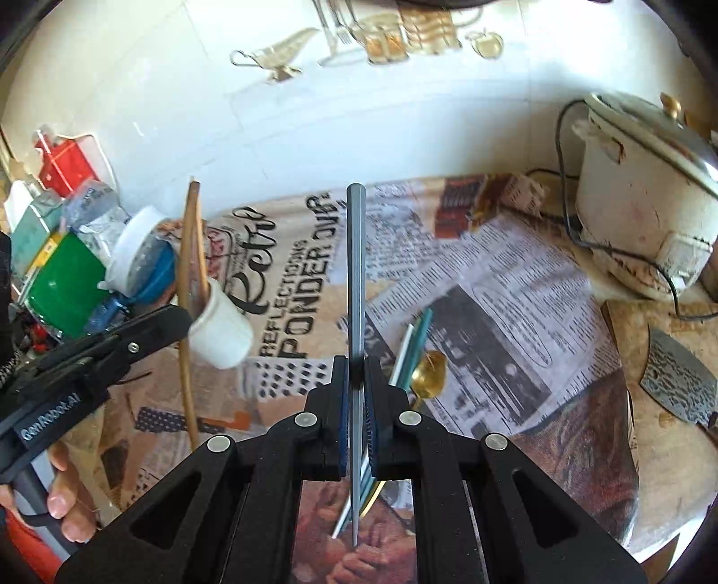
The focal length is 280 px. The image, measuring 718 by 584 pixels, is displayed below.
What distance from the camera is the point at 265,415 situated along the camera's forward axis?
0.928ft

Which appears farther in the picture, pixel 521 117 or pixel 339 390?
pixel 521 117

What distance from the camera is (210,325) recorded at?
278 millimetres

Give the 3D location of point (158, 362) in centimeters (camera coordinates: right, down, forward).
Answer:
(-32.7, 11.2, 37.9)

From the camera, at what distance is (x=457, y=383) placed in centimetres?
25.1

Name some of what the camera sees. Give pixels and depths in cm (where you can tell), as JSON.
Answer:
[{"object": "grey metal chopstick", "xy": [357, 279], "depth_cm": 11.6}, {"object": "gold metal spoon", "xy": [429, 375], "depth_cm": 25.6}, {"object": "white rice cooker", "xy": [642, 202]}]

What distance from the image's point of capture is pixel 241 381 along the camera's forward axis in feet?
1.045

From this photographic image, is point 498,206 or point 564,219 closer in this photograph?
point 564,219

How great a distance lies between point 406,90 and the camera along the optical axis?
295mm

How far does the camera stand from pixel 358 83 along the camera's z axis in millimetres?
295

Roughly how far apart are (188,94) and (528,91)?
1.695 ft

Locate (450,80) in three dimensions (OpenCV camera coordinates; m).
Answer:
(0.135, -0.292, 0.270)

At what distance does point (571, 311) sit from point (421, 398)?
207 mm

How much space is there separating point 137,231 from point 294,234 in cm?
29.7

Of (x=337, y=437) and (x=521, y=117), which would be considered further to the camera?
(x=521, y=117)

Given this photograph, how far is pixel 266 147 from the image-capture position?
1.265 ft

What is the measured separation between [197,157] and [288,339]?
36.9 cm

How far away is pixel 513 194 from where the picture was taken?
35.0cm
